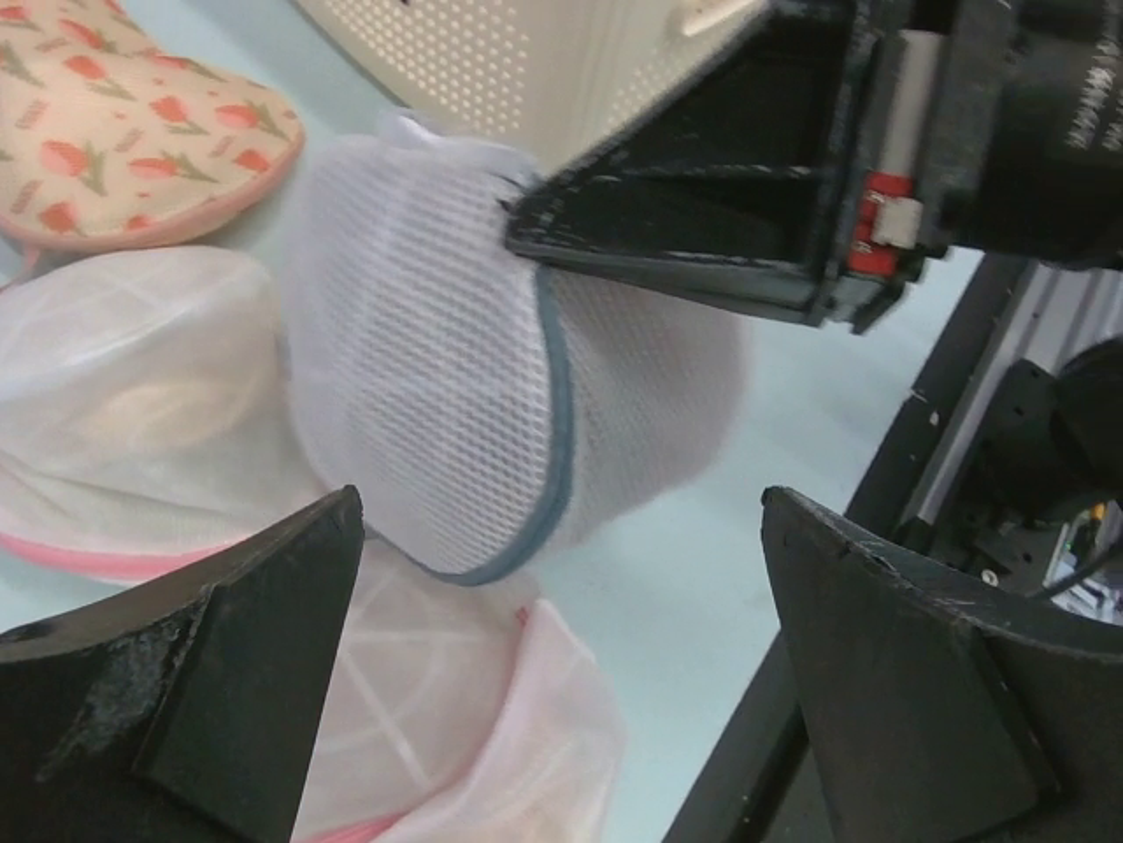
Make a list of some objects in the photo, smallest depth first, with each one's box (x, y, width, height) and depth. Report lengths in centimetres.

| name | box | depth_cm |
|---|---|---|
| white cloth with pink trim | [295, 541, 330, 302] | 25.8 |
| white cloth with pink trim | [0, 246, 323, 335] | 31.7 |
| beige plastic basket | [297, 0, 472, 169] | 39.3 |

